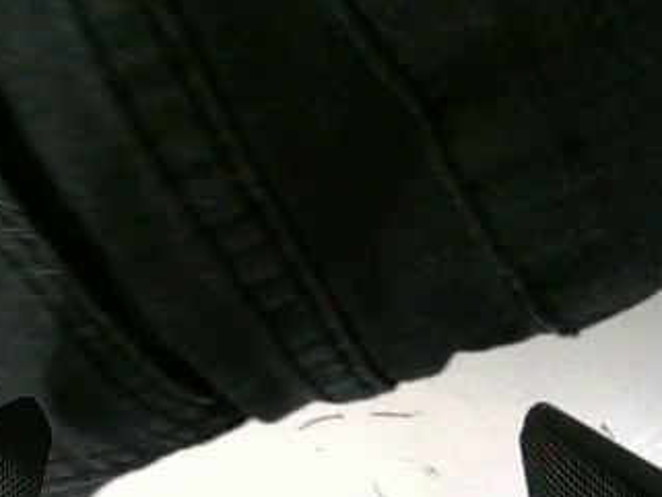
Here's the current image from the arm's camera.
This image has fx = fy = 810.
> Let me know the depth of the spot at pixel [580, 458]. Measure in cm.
11.7cm or so.
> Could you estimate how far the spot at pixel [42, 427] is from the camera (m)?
Its depth is about 0.144m.
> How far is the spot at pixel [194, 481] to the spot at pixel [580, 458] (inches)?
Approximately 6.6in.
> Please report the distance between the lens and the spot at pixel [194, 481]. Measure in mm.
Estimated at 256mm.
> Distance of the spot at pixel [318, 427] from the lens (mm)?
I'd say 225mm.
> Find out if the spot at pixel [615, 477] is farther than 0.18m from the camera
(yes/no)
no
